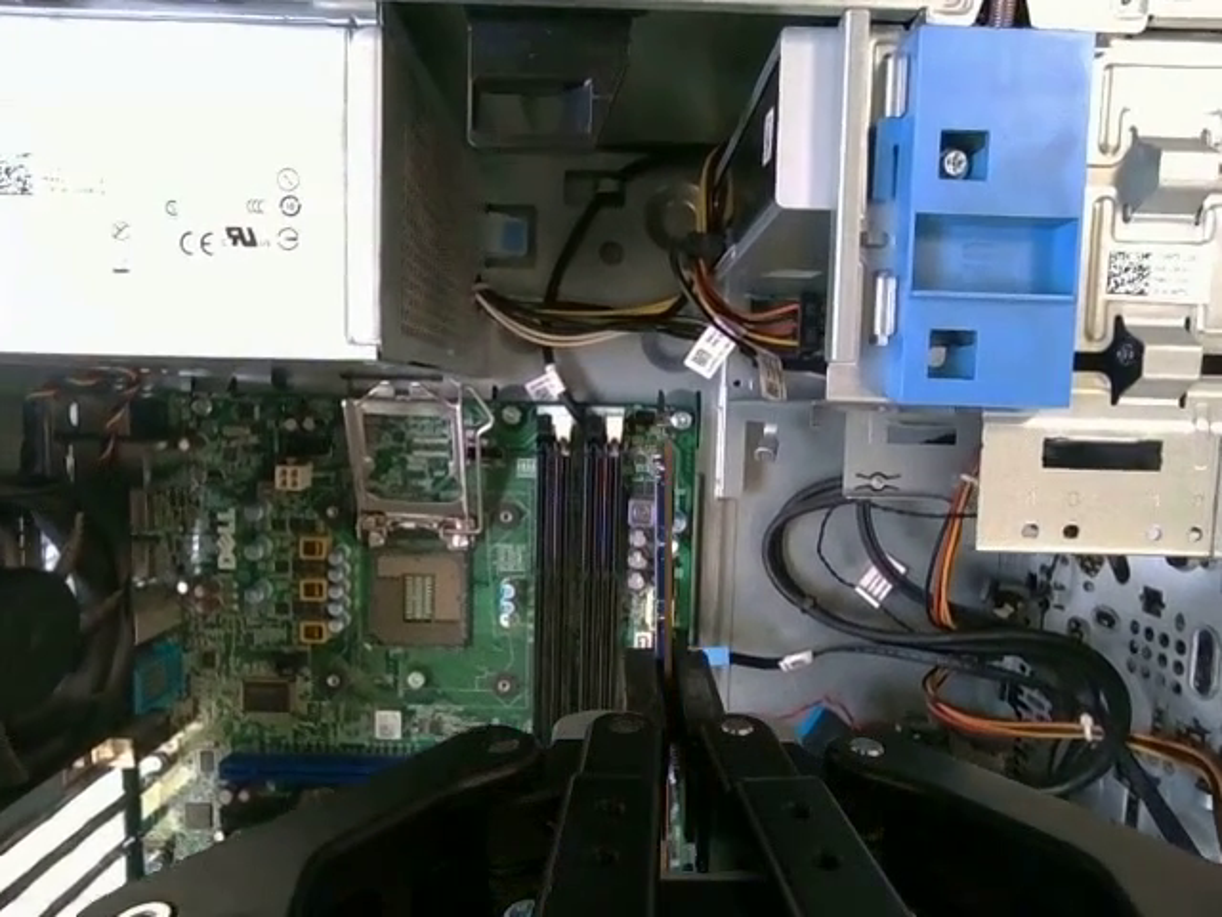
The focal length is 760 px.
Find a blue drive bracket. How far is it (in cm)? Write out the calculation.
Position in the image: (984, 213)
Edges: (870, 211), (1079, 223)
Span in the image = √((1079 - 870)² + (223 - 211)²) = 209 px
True span ≈ 4.6 cm
Distance from the camera = focal length × true span / span in the image = 760 × 4.6 / 209 = 16.7 cm
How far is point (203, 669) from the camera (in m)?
0.33
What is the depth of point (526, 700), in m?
0.33
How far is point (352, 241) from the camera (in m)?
0.18
